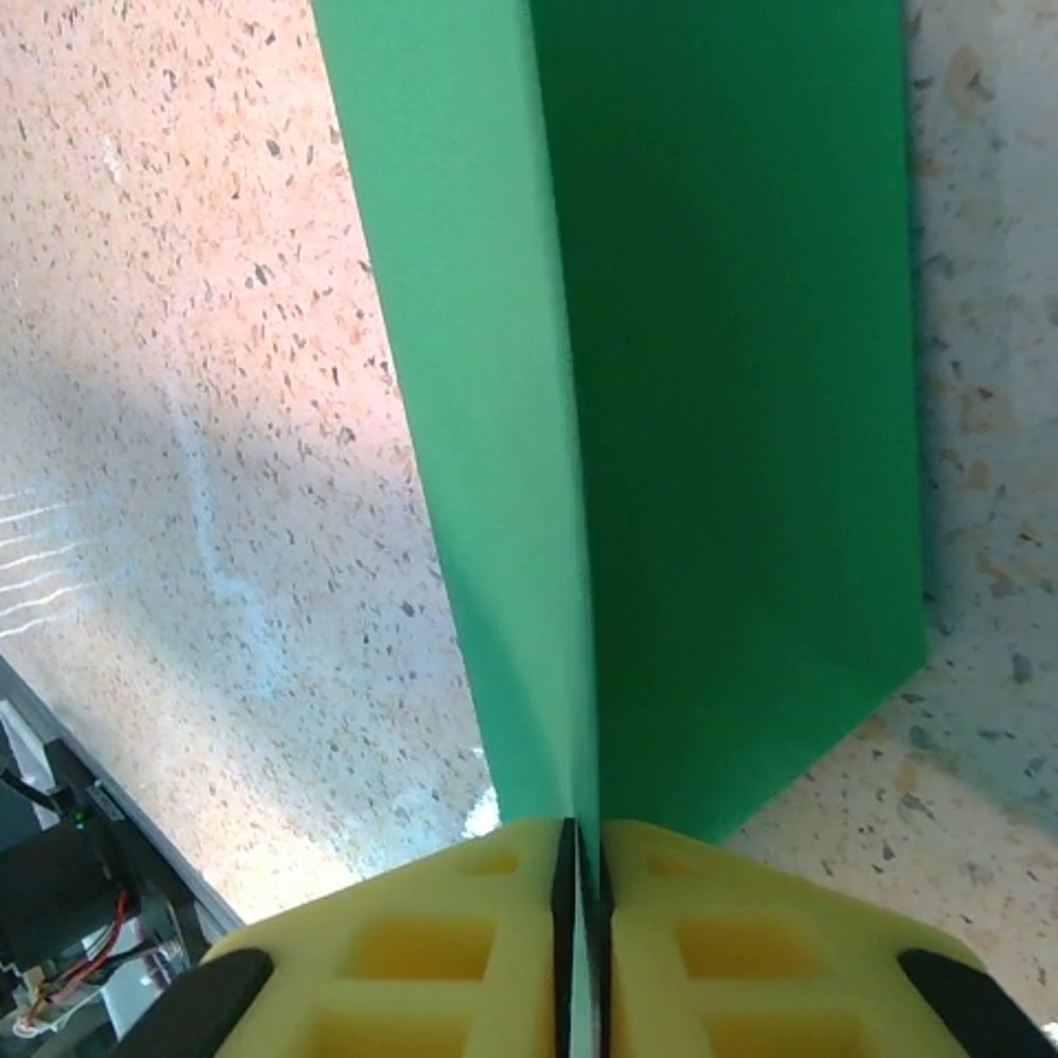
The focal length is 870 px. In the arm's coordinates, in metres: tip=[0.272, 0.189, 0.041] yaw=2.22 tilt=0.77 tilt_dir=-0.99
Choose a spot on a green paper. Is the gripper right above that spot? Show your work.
Green paper: pixel (635, 208)
Where the gripper would land: (764, 715)
Offset right in the picture ≈ 0.002 m
Offset up in the picture ≈ 0.065 m
Picture right, in the arm's axes = (cos(yaw), sin(yaw)) = (cos(2.22), sin(2.22)) = (-0.605, 0.797)
Picture up, in the arm's axes = (-sin(yaw), cos(yaw)) = (-0.797, -0.605)
Move = offset right * picture right + offset up * picture up = 0.002 * (-0.605, 0.797) + 0.065 * (-0.797, -0.605) = (-0.053, -0.038) m
Target = tip + move = (0.272, 0.189) + (-0.053, -0.038) = (0.219, 0.151) m
Length of the move = sqrt((-0.053)^2 + (-0.038)^2) = 0.065 m
Lined up (within 0.02 m)? 0.065 >= 0.02, so no
